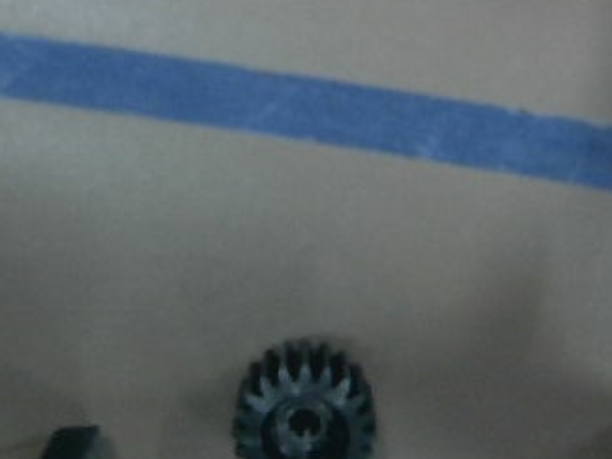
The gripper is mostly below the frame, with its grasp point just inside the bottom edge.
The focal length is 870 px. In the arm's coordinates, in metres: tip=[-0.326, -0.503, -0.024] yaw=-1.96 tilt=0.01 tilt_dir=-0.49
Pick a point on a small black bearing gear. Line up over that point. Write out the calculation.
Small black bearing gear: at (307, 422)
Going straight down, the gripper lands at: (362, 442)
Gap right in the picture ≈ -0.010 m
Gap up in the picture ≈ 0.013 m
Picture right, in the arm's axes = (cos(yaw), sin(yaw)) = (cos(-1.96), sin(-1.96)) = (-0.379, -0.925)
Picture up, in the arm's axes = (-sin(yaw), cos(yaw)) = (0.925, -0.379)
Move = gap right * picture right + gap up * picture up = -0.010 * (-0.379, -0.925) + 0.013 * (0.925, -0.379) = (0.016, 0.004) m
Target = tip + move = (-0.326, -0.503) + (0.016, 0.004) = (-0.310, -0.499) m
Distance to move = sqrt(0.016^2 + 0.004^2) = 0.016 m
Already lined up (within 0.02 m)? 0.016 < 0.02, so yes
